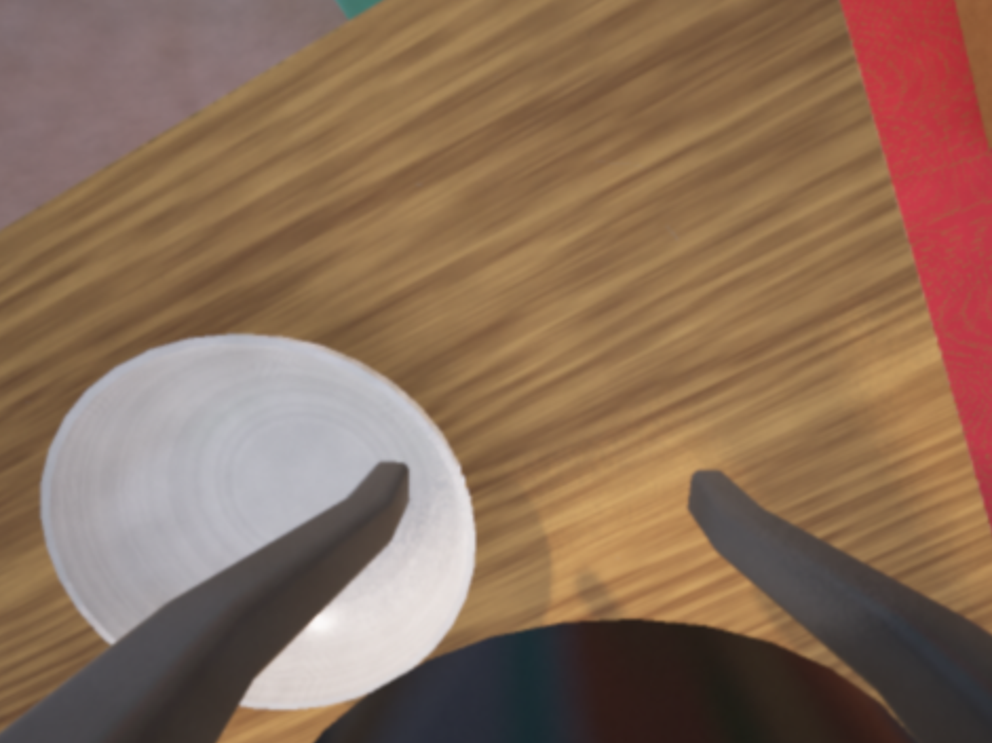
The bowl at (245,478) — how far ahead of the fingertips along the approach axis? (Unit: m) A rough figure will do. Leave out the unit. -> 0.09
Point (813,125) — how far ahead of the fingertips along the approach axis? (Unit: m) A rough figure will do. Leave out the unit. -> 0.10
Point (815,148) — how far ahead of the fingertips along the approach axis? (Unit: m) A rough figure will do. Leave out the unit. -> 0.10
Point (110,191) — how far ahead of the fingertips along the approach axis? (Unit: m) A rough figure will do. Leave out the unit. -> 0.09
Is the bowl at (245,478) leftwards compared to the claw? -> Yes.
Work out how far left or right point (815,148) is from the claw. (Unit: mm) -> right: 113
